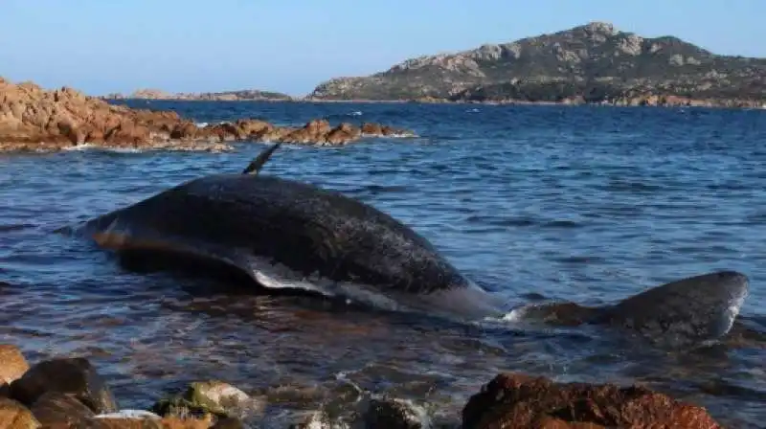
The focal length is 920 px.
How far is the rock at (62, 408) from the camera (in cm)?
435.2
